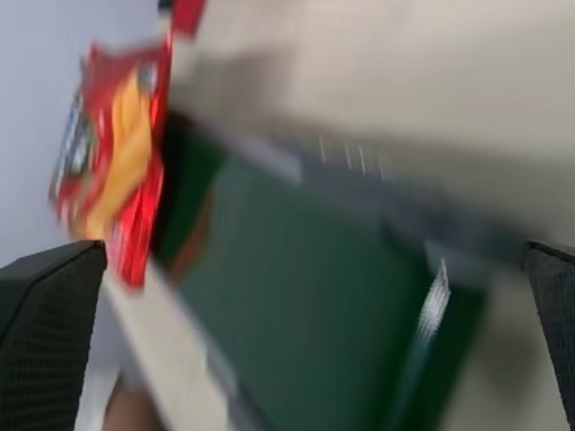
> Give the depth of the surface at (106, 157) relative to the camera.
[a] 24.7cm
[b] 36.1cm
b
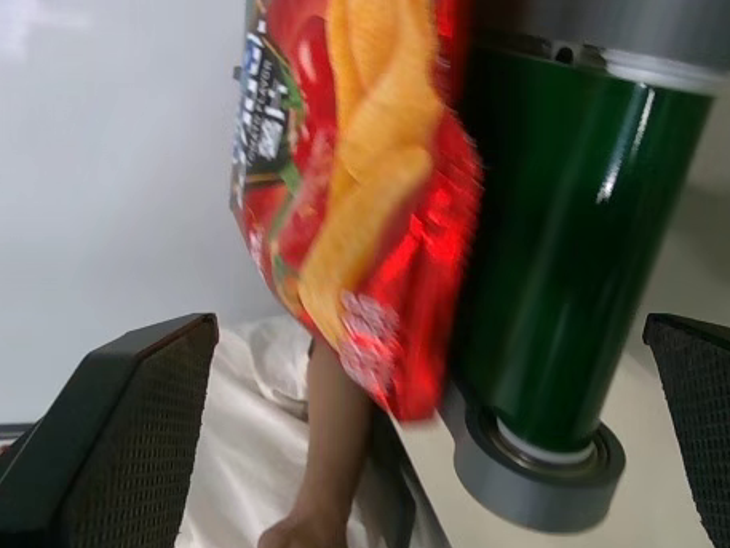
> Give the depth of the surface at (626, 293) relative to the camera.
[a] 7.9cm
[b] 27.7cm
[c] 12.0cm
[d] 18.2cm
c
